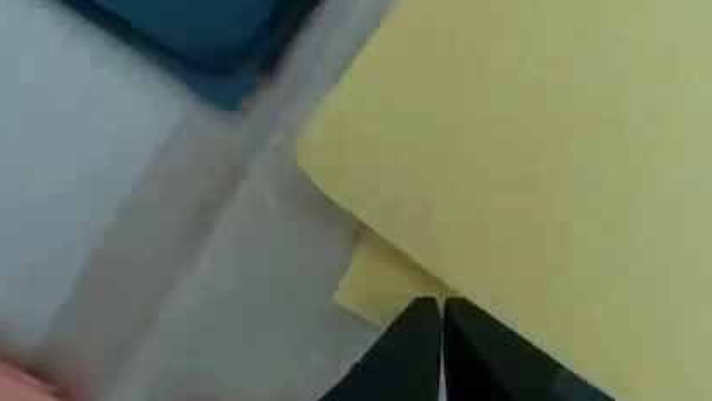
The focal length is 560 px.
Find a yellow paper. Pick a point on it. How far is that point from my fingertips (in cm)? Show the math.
Where the fingertips would meet: at (437, 332), depth ≈ 11.0 cm
Yellow paper: at (386, 280), depth ≈ 11.6 cm
Ahead = object depth - fingertip depth = 11.6 - 11.0 = 0.6 cm
Right of the fingertips ≈ -1.0 cm
Down from the fingertips ≈ -1.0 cm
Straight-line distance = sqrt(ahead^2 + right^2 + down^2) = sqrt(0.6^2 + (-1.0)^2 + (-1.0)^2) = 1.5 cm
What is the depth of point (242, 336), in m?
0.112
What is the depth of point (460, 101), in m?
0.116
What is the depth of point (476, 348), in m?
0.081
